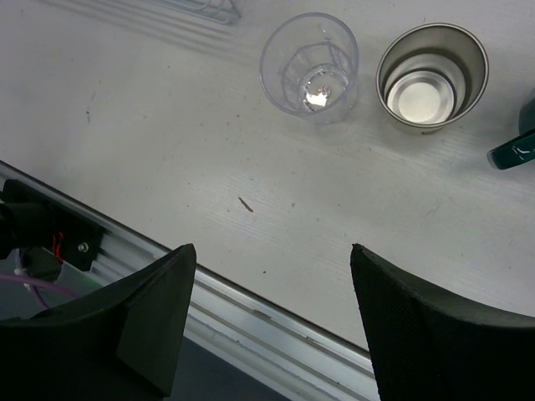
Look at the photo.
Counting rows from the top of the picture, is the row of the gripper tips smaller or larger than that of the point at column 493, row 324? Smaller.
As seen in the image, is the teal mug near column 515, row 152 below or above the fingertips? Above.
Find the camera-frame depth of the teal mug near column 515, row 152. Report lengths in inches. 8.4 in.
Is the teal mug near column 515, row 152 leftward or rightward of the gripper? Right.
